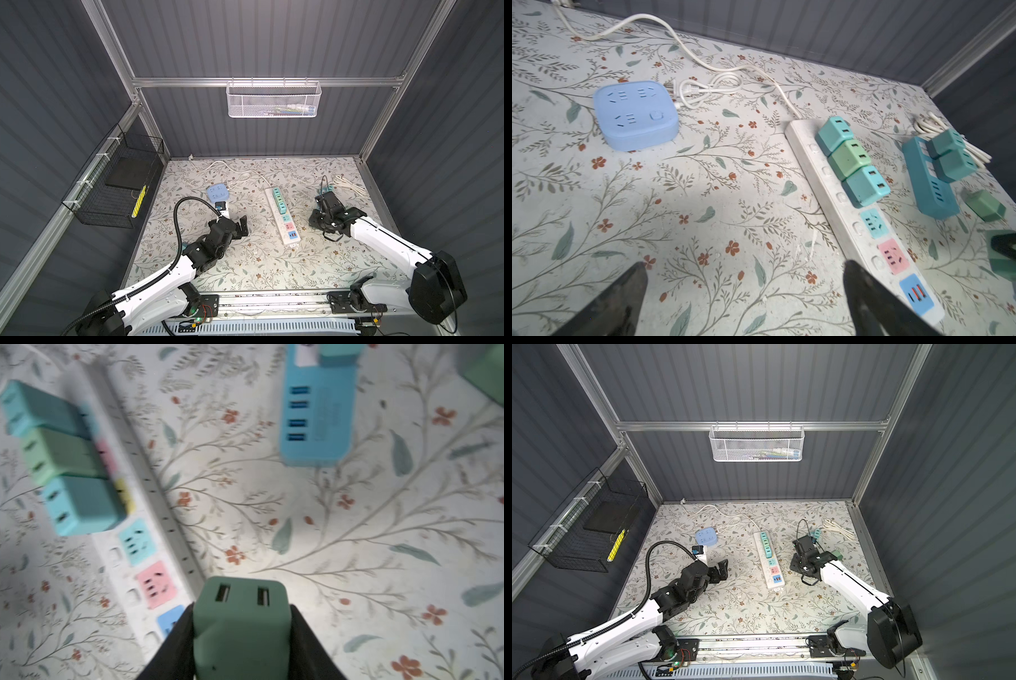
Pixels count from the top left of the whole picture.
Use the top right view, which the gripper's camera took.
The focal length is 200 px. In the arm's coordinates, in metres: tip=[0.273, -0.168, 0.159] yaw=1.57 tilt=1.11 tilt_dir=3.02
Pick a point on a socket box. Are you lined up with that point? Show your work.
Socket box: at (636, 114)
Spot straight below the gripper: (708, 296)
Gap right in the picture ≈ -0.121 m
Gap up in the picture ≈ 0.192 m
Picture right, in the arm's axes = (cos(yaw), sin(yaw)) = (cos(1.57), sin(1.57)) = (0.001, 1.000)
Picture up, in the arm's axes = (-sin(yaw), cos(yaw)) = (-1.000, 0.001)
Move = gap right × picture right + gap up × picture up = -0.121 × (0.001, 1.000) + 0.192 × (-1.000, 0.001) = (-0.192, -0.121) m
Goal = tip + move = (0.273, -0.168) + (-0.192, -0.121) = (0.081, -0.289) m
Length of the move = √((-0.192)² + (-0.121)²) = 0.227 m
Lined up (within 0.02 m)? 0.227 ≥ 0.02, so no
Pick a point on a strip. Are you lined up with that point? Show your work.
Strip: at (837, 197)
Spot straight below the gripper: (708, 296)
Gap right in the picture ≈ 0.169 m
Gap up in the picture ≈ 0.111 m
Picture right, in the arm's axes = (cos(yaw), sin(yaw)) = (cos(1.57), sin(1.57)) = (0.001, 1.000)
Picture up, in the arm's axes = (-sin(yaw), cos(yaw)) = (-1.000, 0.001)
Move = gap right × picture right + gap up × picture up = 0.169 × (0.001, 1.000) + 0.111 × (-1.000, 0.001) = (-0.111, 0.169) m
Goal = tip + move = (0.273, -0.168) + (-0.111, 0.169) = (0.162, 0.001) m
Length of the move = √((-0.111)² + 0.169²) = 0.202 m
Lined up (within 0.02 m)? 0.202 ≥ 0.02, so no
